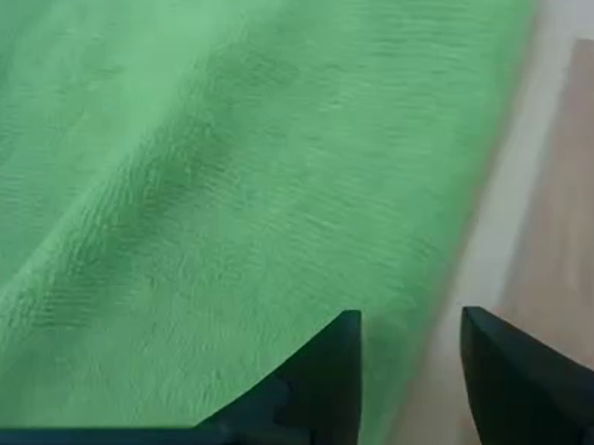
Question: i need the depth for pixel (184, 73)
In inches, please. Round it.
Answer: Depth: 6 inches.

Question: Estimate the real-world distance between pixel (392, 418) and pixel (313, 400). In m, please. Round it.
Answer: Around 0.06 metres.

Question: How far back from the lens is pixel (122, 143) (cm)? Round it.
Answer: Looks like 16 centimetres.

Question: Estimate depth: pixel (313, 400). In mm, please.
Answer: Somewhere near 65 millimetres.

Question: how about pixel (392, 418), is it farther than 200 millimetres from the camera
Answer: No.

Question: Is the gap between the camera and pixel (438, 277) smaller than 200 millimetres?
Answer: Yes.

